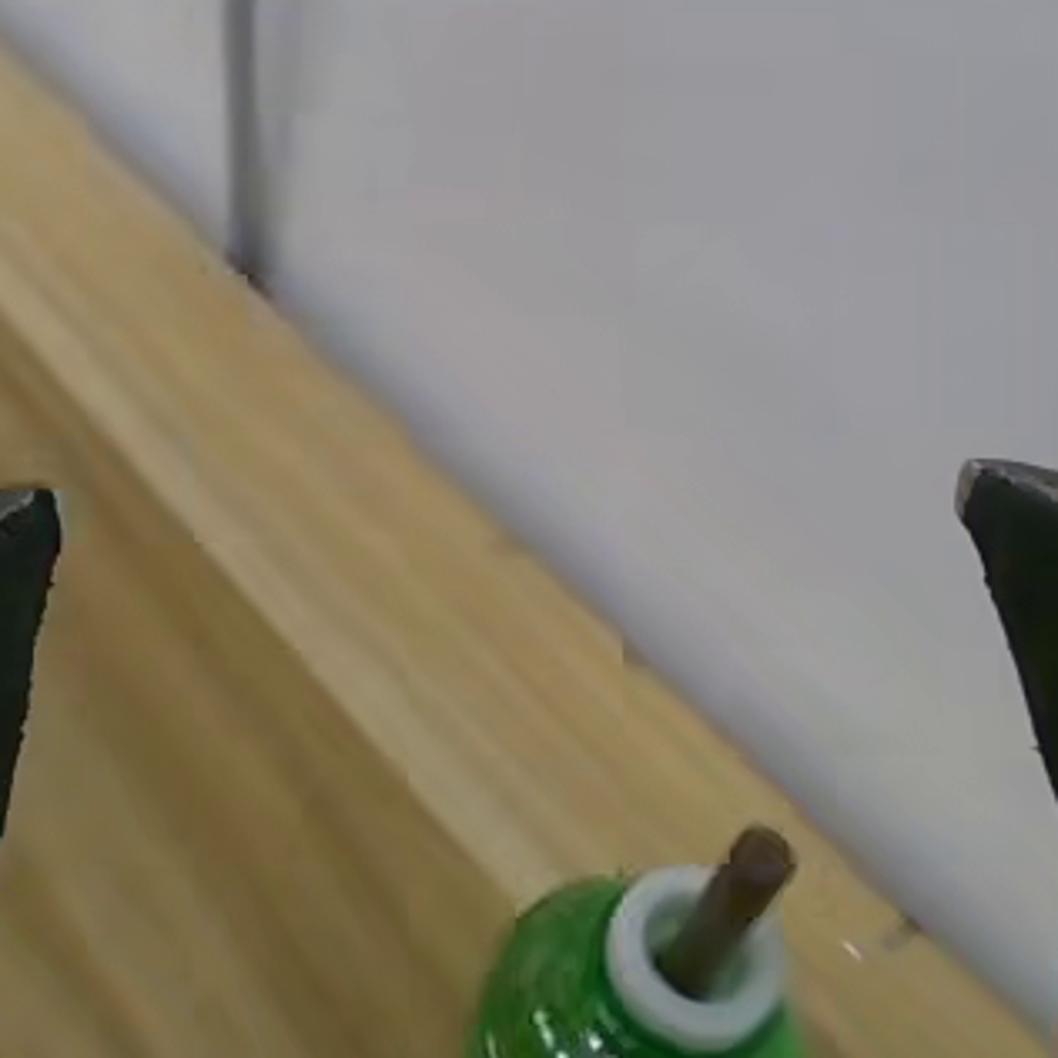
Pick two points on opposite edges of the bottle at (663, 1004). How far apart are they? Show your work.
Physical size ~ 4.3 cm
Opposite edges: (480, 1004), (795, 1004)
Size in pixels = 795 - 480 = 315 px
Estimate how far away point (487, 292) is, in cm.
28.2
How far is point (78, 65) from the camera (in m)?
0.381
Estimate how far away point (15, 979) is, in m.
0.200
